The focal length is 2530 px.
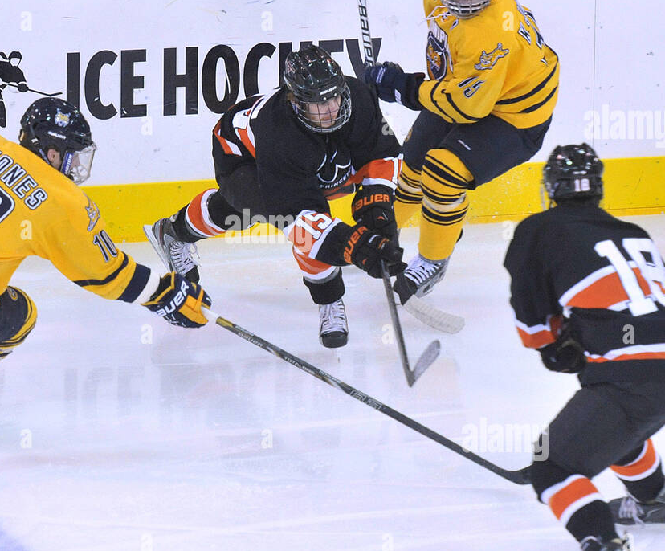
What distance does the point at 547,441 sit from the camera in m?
4.86

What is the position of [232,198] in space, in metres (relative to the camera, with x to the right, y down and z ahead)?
(-0.32, -0.24, 8.04)

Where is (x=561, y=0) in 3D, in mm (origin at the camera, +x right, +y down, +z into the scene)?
(915, -1098, 10117)

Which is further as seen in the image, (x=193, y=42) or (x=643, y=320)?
(x=193, y=42)

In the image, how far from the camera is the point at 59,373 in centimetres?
758

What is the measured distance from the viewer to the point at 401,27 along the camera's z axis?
9.98 m

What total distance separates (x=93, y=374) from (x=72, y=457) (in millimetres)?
1149

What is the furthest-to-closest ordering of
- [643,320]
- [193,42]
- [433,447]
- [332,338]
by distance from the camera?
[193,42]
[332,338]
[433,447]
[643,320]

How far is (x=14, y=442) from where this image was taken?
6603mm

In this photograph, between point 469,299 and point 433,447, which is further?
point 469,299

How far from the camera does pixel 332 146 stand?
7.61 meters

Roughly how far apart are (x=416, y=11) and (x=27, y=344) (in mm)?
2662

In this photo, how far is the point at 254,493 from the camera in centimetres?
597

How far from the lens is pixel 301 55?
7.11m

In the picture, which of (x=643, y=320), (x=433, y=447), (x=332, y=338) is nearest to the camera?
(x=643, y=320)

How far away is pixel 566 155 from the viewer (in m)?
5.19

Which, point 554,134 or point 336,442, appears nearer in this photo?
point 336,442

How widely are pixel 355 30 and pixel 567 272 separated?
5093mm

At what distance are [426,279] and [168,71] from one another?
177cm

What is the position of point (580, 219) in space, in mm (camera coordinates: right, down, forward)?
(487, -110, 4982)

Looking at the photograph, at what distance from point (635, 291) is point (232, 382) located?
278cm

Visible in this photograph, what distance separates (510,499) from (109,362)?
2202 millimetres

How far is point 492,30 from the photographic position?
299 inches
